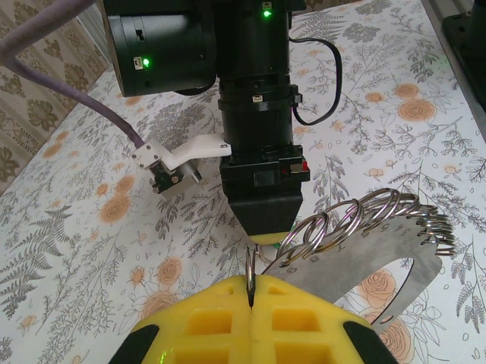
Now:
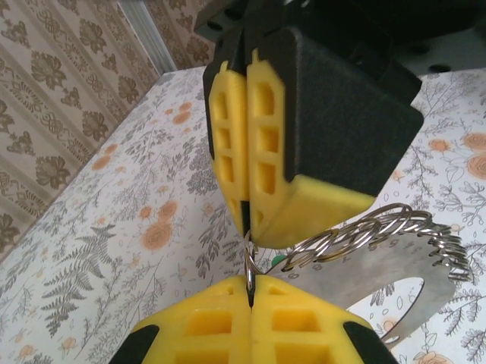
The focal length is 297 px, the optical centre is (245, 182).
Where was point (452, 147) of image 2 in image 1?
[385, 97]
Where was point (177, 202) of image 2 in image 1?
[133, 176]
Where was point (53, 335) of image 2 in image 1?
[11, 317]
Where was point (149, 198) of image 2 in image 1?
[105, 176]
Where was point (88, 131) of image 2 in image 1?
[35, 121]
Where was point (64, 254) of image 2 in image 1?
[18, 240]
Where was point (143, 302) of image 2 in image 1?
[104, 271]
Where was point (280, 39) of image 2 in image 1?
moved
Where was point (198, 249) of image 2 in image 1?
[157, 214]
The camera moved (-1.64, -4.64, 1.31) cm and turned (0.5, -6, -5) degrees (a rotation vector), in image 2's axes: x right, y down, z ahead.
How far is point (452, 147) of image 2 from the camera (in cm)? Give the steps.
Match in image 1: (385, 97)
Lens distortion: small
Corrected for the turn = (385, 97) rotated by (-0.5, 6, 5) degrees = (432, 109)
Shift in y = 109 - 147 = -38 px
Pixels from centre = 109 - 182 = -73 px
Depth = (focal length · move down - pixels from centre · move ahead) / shift = (297 · (-4.64) - (-73) · 1.31) / (-38) = (-1378.08 - (-95.63)) / (-38) = -1282.45 / (-38) = 33.7 cm
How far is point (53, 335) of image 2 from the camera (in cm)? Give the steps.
Match in image 1: (11, 317)
Lens distortion: small
Corrected for the turn = (11, 317) rotated by (-0.5, 6, 5) degrees = (47, 292)
Shift in y = 292 - 335 = -43 px
Pixels from centre = 292 - 182 = 110 px
Depth = (focal length · move down - pixels from centre · move ahead) / shift = (297 · (-4.64) - 110 · 1.31) / (-43) = (-1378.08 - 144.1) / (-43) = -1522.18 / (-43) = 35.4 cm
